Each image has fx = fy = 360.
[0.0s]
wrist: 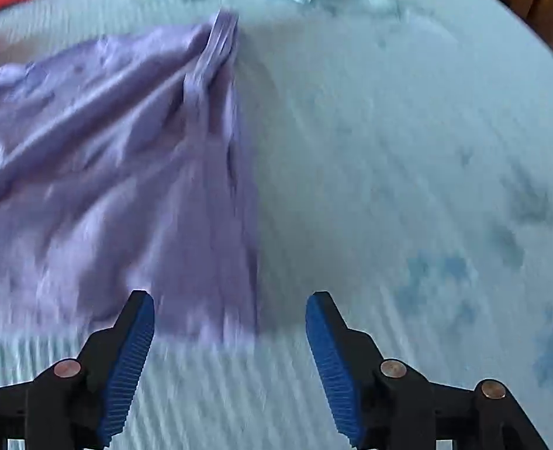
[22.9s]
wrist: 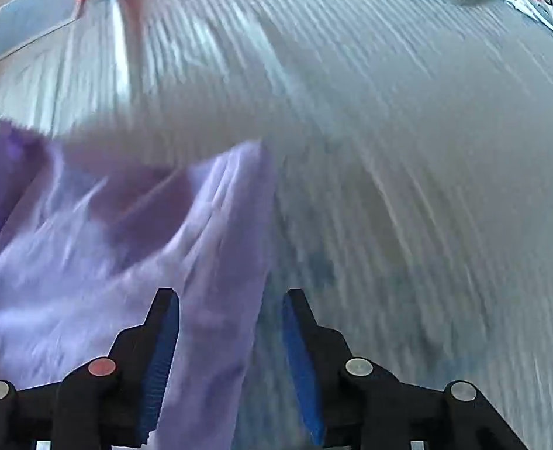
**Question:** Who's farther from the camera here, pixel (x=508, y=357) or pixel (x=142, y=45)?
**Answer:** Pixel (x=142, y=45)

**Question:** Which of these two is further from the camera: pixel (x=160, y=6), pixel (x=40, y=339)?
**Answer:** Pixel (x=160, y=6)

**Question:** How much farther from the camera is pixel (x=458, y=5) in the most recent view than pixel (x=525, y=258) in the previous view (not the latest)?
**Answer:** 0.079 m

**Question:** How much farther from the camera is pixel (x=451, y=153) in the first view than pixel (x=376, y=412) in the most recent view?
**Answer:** 0.171 m

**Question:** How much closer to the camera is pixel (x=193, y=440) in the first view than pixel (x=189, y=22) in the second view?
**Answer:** 0.148 m

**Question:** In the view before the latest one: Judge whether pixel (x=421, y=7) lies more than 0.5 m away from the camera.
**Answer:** No

